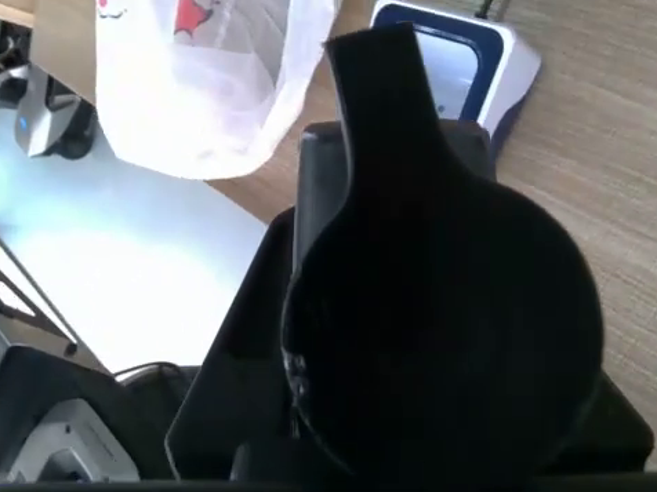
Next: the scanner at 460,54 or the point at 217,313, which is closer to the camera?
The scanner at 460,54
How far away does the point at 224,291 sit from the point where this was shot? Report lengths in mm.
1457 mm
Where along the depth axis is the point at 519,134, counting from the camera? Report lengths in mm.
298 mm
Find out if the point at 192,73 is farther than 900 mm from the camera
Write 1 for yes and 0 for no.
0
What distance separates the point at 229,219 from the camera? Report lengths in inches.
56.6 in
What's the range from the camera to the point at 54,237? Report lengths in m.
2.016 m
